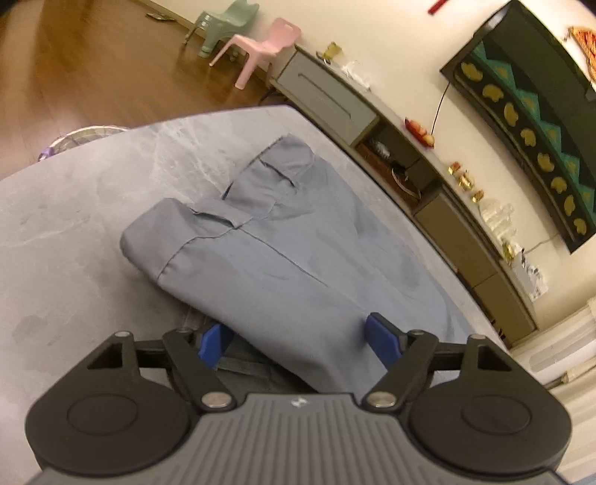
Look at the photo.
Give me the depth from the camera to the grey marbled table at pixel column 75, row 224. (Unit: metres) Close to 0.182 m.
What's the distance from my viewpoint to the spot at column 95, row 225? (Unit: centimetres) Depth: 19.3 cm.
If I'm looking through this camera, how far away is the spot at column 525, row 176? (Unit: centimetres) It's roughly 126.2 cm from the lens.
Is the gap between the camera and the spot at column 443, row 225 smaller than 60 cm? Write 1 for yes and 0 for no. 0
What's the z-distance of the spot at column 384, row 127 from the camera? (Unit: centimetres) About 149.0 cm from the camera.
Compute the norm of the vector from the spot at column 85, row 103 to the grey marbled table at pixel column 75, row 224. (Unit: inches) Best guess: 43.0 in.
